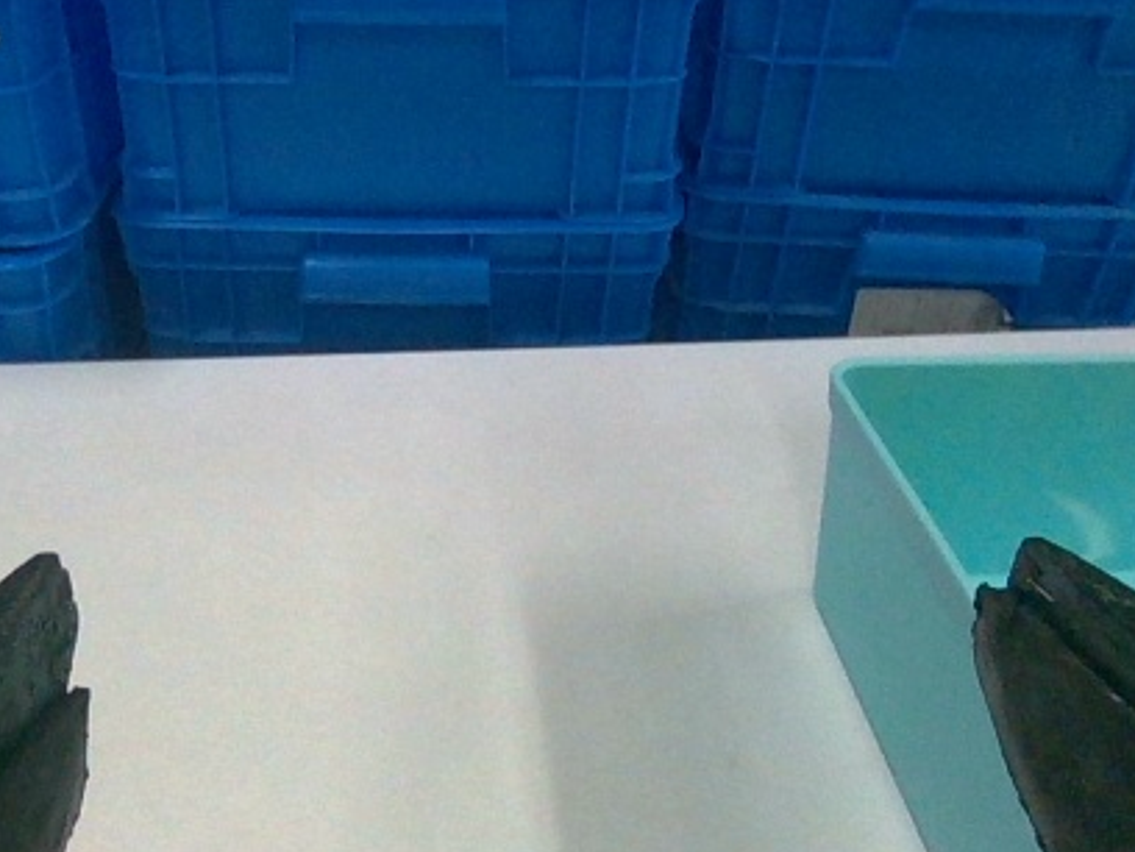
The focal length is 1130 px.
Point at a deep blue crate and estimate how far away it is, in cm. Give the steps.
Location: (452, 62)
Edges: (109, 15), (691, 15)
Size in pixels = 691 − 109 = 582 px
Actual size ≈ 28.6 cm
Depth = focal length × actual size / size in pixels = 1130 × 28.6 / 582 = 55.5 cm
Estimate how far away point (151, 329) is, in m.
0.645
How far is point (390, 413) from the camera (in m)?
0.543
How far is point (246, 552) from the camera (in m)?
0.463
